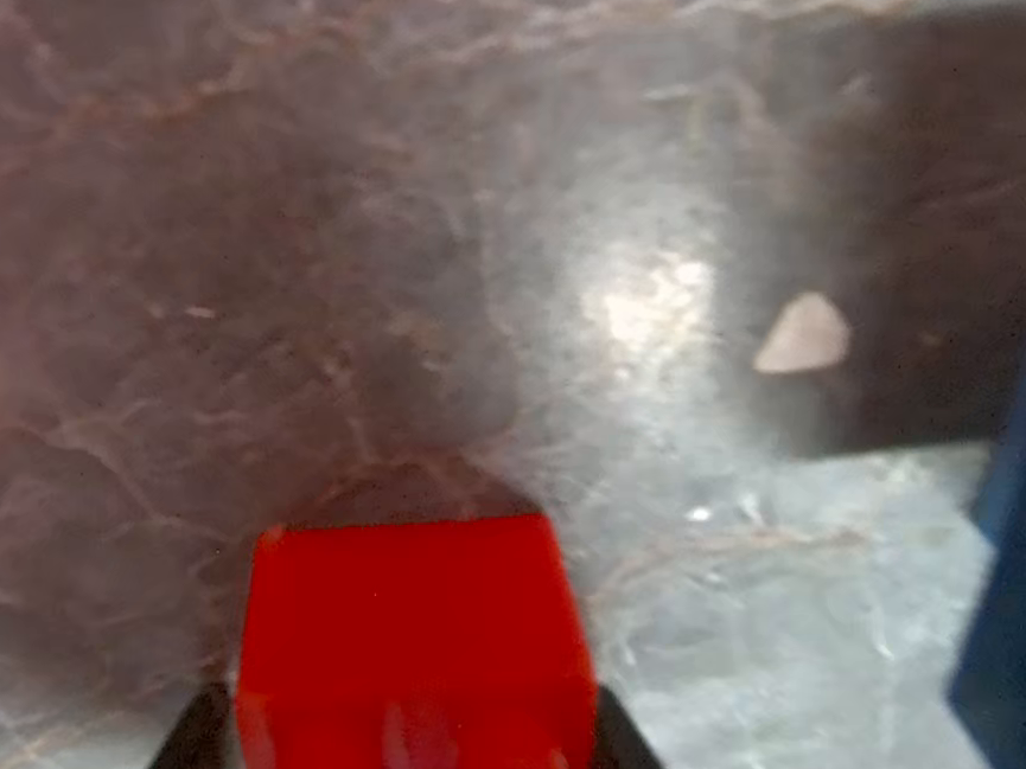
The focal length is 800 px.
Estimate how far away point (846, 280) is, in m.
0.076
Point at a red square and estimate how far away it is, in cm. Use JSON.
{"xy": [413, 690], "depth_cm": 7.1}
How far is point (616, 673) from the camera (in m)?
0.097
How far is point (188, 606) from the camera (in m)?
0.089
